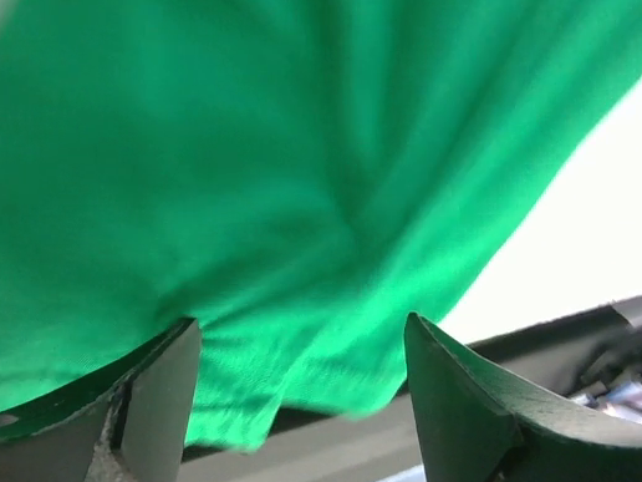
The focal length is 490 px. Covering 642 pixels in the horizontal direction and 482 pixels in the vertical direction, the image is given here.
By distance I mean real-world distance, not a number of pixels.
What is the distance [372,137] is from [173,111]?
5.3 centimetres

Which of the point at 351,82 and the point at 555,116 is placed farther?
the point at 555,116

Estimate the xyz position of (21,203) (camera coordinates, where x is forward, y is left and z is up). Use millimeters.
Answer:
(106, 67, 8)

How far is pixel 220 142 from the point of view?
11.7 centimetres

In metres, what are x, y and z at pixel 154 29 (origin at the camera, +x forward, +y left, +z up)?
(0.095, 0.032, 0.041)

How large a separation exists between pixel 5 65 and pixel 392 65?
0.273 ft

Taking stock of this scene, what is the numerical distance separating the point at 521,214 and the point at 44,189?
0.146m

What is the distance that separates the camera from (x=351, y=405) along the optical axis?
20.5 centimetres

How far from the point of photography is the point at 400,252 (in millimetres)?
157

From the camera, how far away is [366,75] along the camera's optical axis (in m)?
0.120

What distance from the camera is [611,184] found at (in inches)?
8.56

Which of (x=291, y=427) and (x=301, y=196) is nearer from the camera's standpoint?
(x=301, y=196)

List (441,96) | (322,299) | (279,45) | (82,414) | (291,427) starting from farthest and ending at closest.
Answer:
(291,427), (322,299), (441,96), (279,45), (82,414)

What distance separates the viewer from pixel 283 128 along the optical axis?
0.400ft

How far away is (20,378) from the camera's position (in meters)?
0.139

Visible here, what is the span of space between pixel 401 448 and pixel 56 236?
0.261 metres

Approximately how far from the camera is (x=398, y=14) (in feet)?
0.374

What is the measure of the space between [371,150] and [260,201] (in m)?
0.033

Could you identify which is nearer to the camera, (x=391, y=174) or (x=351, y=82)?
(x=351, y=82)

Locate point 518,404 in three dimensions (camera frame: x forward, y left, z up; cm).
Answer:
(8.1, -3.3, -2.7)

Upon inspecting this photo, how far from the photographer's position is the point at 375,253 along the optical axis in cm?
15.7

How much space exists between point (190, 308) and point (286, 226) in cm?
3.9

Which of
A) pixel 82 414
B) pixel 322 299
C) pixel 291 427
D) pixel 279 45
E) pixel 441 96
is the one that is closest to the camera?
pixel 82 414
